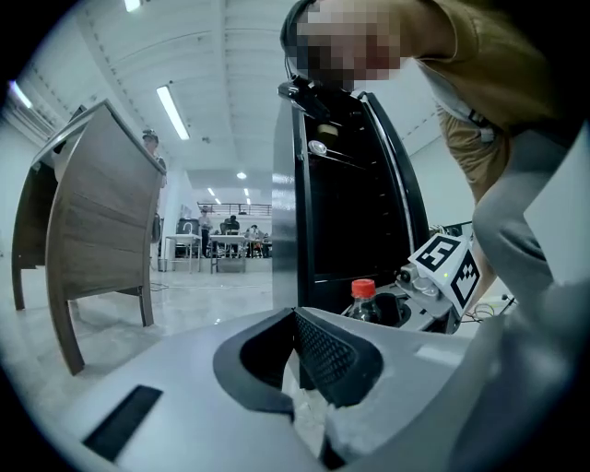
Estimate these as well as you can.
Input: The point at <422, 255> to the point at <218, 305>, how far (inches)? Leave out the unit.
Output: 42.3
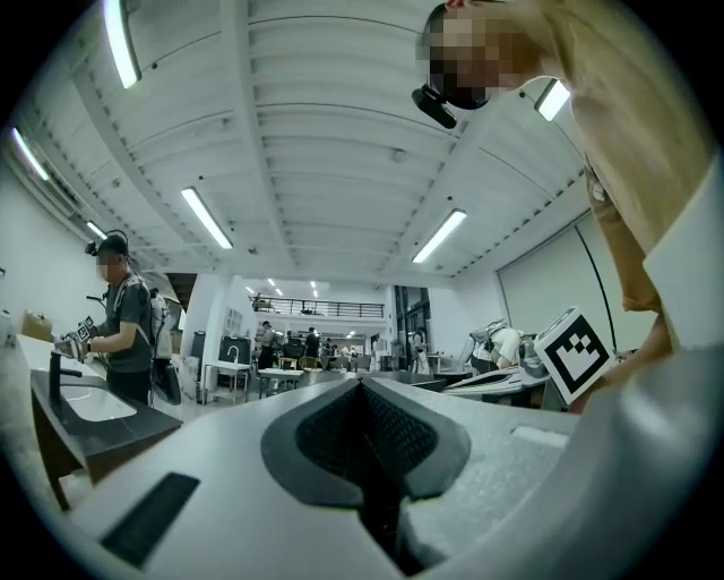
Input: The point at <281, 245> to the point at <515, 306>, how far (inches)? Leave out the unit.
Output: 174.1
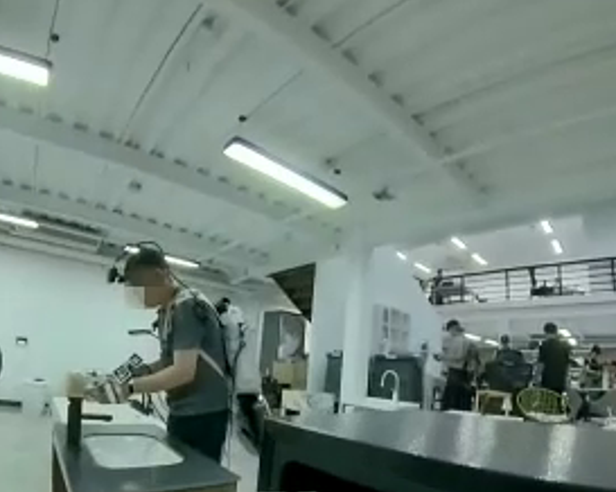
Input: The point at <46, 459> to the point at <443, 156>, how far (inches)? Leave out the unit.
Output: 178.0
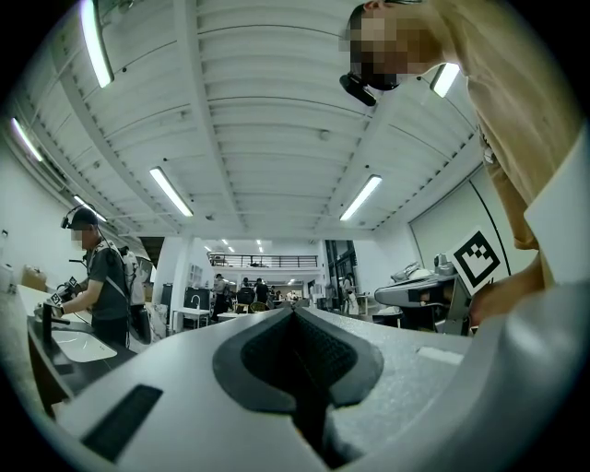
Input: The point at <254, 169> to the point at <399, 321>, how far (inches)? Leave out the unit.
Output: 90.4
